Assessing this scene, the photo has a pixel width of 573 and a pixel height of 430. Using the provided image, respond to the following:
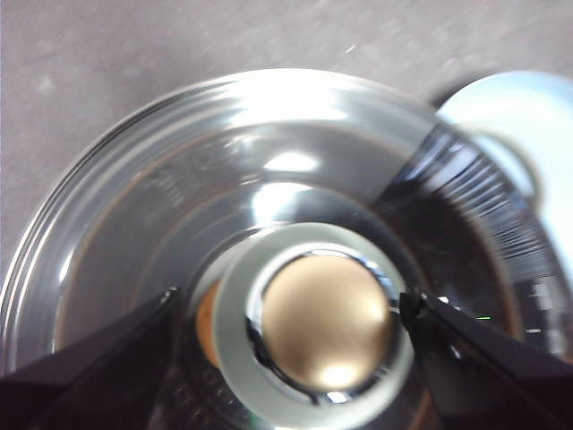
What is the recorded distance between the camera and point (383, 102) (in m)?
0.214

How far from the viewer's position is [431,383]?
0.366 ft

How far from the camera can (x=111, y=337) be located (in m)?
0.095

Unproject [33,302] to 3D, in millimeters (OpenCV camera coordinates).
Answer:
(-110, 37, 174)

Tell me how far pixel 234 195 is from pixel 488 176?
13.2cm

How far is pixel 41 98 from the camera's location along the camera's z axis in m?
0.335

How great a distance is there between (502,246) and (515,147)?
0.177 m

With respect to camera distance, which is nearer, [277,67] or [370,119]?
[370,119]

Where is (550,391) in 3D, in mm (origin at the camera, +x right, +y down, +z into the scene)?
(43, 30, 69)

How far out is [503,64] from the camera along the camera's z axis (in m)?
0.370

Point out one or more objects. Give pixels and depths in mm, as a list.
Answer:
- knob (324, 321): 114 mm

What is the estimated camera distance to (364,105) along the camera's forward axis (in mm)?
213

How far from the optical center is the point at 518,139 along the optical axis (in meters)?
0.344

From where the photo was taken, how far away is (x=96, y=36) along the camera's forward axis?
0.353 m

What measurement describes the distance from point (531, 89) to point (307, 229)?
0.323 metres

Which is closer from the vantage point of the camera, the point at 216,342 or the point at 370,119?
the point at 216,342

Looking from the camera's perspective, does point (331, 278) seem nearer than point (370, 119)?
Yes

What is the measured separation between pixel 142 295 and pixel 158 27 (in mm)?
261
